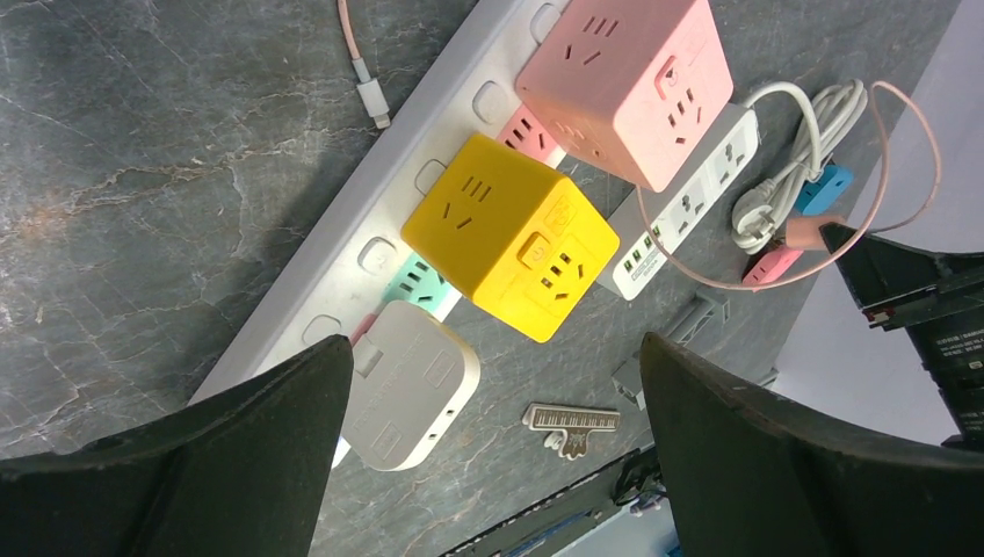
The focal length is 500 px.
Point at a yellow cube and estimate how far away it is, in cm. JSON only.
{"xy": [512, 238], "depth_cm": 18.5}
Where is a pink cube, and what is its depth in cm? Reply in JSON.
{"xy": [628, 81], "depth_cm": 18.5}
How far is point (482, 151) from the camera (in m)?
0.211
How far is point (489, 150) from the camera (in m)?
0.209
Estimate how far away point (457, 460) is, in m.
0.387
